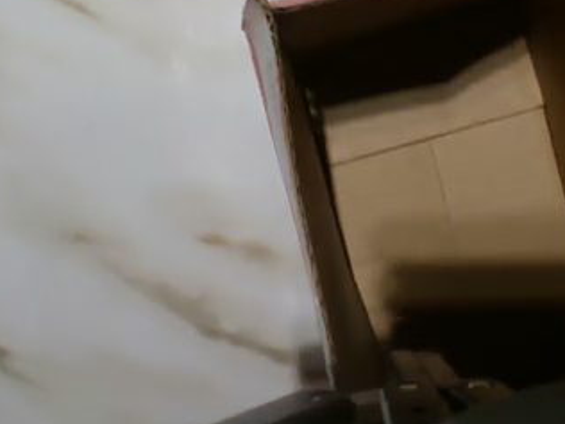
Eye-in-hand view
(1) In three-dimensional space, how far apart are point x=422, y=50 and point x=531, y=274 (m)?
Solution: 0.126 m.
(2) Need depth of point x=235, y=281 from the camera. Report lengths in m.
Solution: 0.433 m.
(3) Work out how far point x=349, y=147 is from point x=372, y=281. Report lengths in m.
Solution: 0.071 m.
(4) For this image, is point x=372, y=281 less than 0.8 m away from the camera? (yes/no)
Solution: Yes.
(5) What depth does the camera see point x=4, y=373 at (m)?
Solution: 0.451 m.
